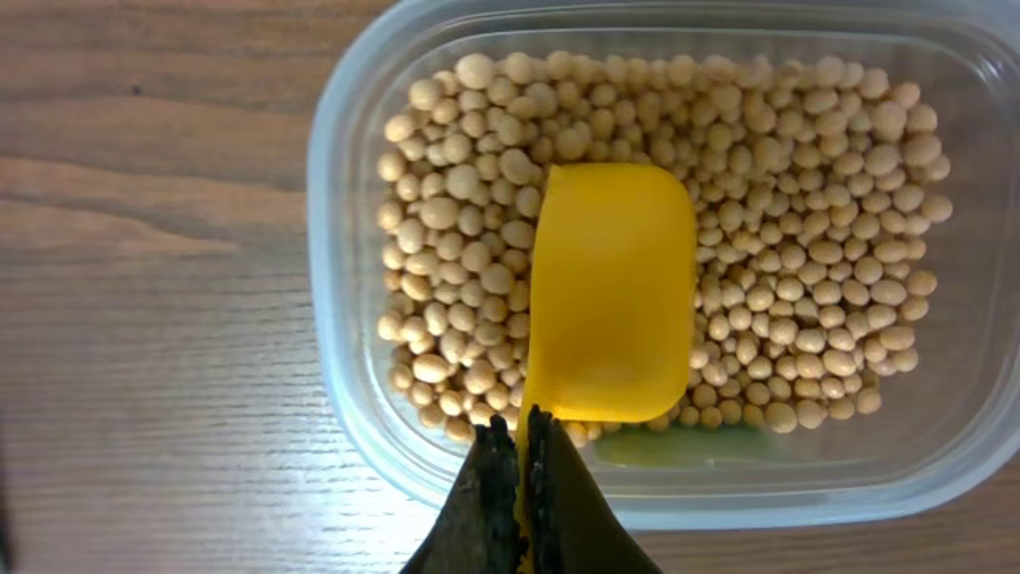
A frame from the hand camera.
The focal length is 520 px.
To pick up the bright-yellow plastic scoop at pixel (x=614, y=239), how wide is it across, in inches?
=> 1.4
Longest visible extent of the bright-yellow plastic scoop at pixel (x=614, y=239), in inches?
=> 2.2
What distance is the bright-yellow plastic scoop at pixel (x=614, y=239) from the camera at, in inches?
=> 4.3
